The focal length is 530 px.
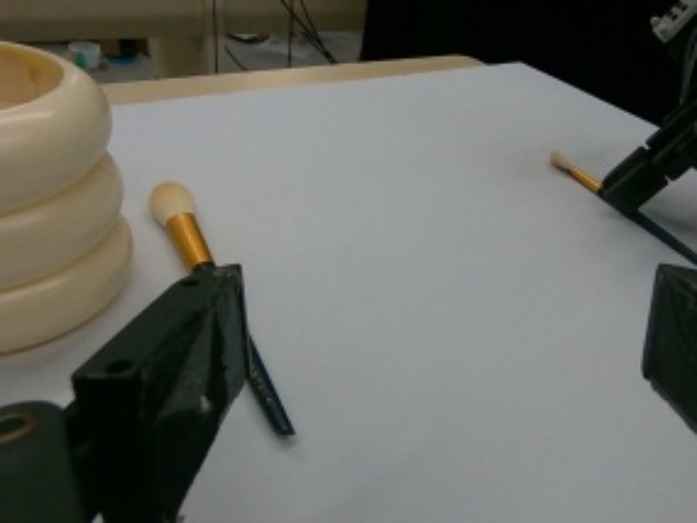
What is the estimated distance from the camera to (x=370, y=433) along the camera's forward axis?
0.217m

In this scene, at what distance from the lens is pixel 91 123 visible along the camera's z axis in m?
0.212

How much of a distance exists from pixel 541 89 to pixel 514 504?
521 millimetres

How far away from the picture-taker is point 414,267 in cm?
30.8

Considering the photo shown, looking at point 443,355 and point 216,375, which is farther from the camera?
point 443,355

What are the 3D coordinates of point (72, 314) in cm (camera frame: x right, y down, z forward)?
(-11.3, 2.2, 23.2)

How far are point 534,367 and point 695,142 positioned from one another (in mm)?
189

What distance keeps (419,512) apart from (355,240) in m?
0.167

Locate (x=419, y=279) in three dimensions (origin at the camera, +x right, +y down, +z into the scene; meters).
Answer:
(0.041, 0.010, 0.299)

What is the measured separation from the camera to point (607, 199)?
0.371m

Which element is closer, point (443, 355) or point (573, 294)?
point (443, 355)

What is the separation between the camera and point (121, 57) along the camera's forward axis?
226.1 centimetres

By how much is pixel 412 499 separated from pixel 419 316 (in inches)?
3.96

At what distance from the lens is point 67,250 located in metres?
0.219

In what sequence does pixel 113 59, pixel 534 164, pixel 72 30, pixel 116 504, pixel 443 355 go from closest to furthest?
1. pixel 116 504
2. pixel 443 355
3. pixel 534 164
4. pixel 72 30
5. pixel 113 59

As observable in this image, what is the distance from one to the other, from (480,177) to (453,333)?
178mm

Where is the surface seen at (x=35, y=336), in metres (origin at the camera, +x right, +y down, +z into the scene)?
(-0.123, 0.030, 0.225)

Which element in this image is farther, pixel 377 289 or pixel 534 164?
pixel 534 164

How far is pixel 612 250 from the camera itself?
1.135 ft

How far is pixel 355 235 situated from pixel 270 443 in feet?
0.488

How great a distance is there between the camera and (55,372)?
226 mm

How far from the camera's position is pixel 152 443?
70mm

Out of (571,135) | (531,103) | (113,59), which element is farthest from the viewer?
(113,59)
